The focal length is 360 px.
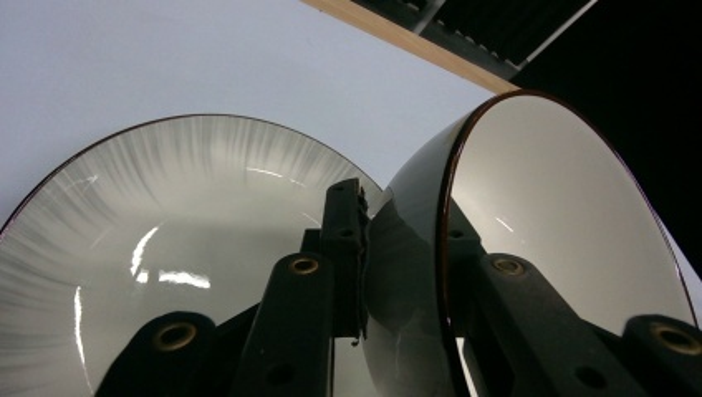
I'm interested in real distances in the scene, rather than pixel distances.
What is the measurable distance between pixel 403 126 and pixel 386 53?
0.105 meters

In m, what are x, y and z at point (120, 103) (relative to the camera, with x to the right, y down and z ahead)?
(-0.122, -0.051, 0.189)

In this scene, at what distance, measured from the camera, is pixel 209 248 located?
0.170m

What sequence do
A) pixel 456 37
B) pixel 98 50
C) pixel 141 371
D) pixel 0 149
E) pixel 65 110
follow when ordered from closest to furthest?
pixel 141 371
pixel 0 149
pixel 65 110
pixel 98 50
pixel 456 37

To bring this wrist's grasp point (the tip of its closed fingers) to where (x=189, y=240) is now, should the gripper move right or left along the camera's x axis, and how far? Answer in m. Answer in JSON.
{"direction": "left", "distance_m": 0.085}

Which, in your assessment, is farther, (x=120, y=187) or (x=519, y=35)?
(x=519, y=35)

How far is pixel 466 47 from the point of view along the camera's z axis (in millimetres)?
2264

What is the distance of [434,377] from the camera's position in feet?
0.220

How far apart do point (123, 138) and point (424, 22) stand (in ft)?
6.103

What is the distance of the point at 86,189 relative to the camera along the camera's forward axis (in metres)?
0.137

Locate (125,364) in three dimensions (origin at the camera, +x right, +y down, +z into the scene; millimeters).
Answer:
(-33, 24, 52)

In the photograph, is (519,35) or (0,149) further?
(519,35)

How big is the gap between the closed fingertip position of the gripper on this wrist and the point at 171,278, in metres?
0.100

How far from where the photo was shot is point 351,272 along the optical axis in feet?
0.265

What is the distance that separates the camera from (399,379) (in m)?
0.077

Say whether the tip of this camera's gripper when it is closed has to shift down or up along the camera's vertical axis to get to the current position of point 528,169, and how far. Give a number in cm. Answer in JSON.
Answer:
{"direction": "up", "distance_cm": 2.1}

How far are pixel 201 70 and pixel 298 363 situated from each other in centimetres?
22.7

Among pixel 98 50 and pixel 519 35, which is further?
pixel 519 35

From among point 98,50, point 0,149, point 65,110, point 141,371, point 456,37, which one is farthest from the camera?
point 456,37

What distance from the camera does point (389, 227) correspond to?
0.298 ft

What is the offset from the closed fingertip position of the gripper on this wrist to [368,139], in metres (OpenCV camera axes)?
(0.004, -0.054, 0.171)

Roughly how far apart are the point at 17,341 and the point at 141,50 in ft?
0.562

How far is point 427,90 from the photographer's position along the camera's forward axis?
383 millimetres

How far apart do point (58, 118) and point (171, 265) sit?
0.297ft

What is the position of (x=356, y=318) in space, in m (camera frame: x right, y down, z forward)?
(0.001, 0.027, 0.081)

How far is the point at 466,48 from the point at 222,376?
2.501m

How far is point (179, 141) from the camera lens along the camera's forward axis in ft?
0.551
